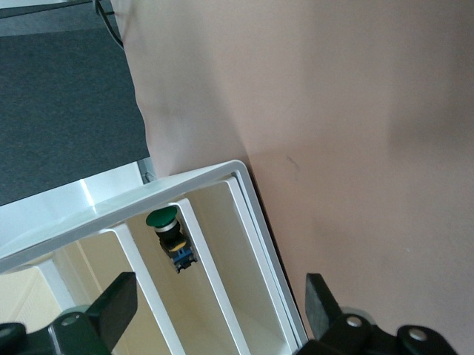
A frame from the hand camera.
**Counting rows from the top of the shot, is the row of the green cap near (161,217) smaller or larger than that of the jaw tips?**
The row number is smaller for the green cap near (161,217).

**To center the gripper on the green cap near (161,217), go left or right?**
It's left for the green cap near (161,217).

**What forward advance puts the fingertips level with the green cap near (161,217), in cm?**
Looks like 16.5 centimeters.

